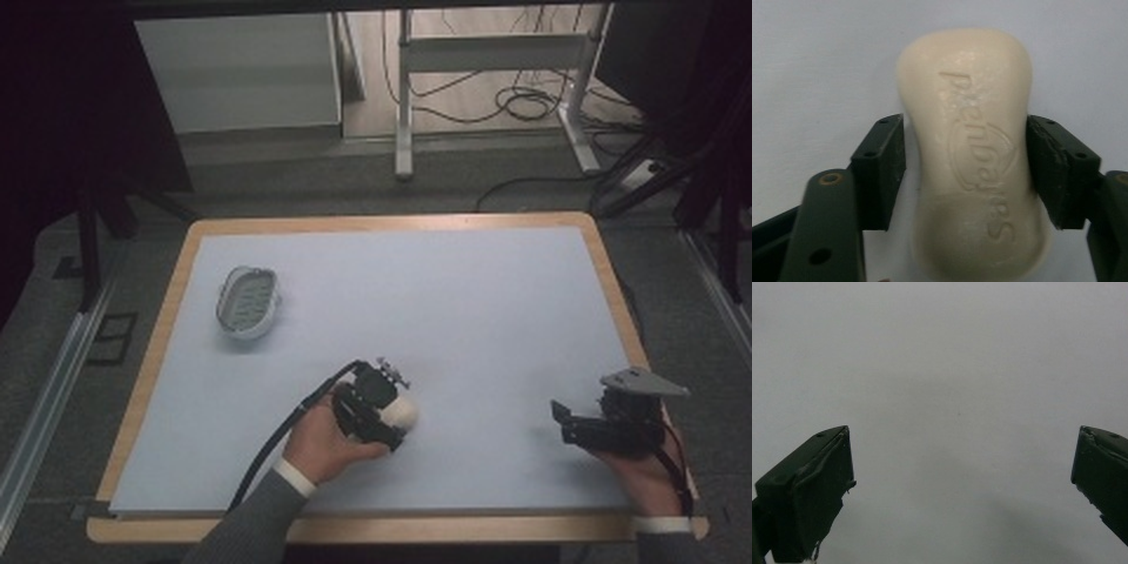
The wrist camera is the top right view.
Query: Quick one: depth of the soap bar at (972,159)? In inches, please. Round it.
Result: 3 in
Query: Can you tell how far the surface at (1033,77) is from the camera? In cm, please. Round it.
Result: 12 cm
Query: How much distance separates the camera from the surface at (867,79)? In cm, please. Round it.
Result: 12 cm
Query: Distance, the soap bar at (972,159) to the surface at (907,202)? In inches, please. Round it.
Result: 2 in
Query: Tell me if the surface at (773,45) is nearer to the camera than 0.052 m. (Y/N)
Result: N
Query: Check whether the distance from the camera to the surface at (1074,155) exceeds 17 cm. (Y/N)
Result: N
